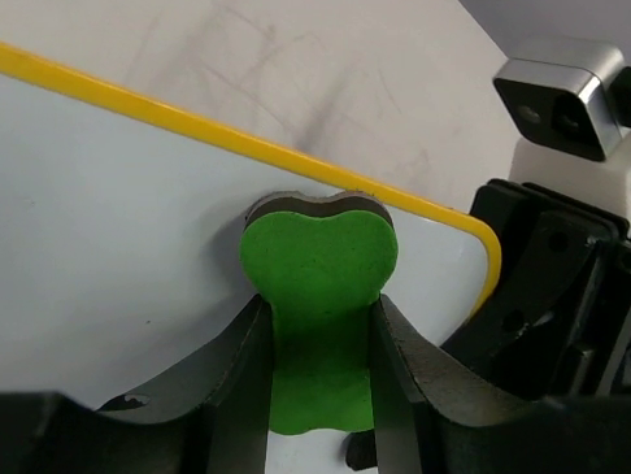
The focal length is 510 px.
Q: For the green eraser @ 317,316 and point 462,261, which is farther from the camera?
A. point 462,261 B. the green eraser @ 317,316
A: A
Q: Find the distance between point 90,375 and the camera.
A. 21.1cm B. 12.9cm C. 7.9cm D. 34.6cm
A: B
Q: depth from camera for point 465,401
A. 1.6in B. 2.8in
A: B
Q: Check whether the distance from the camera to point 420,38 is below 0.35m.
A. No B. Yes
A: A
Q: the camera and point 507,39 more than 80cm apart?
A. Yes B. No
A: B
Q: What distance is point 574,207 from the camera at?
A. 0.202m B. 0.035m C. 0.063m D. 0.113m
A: A
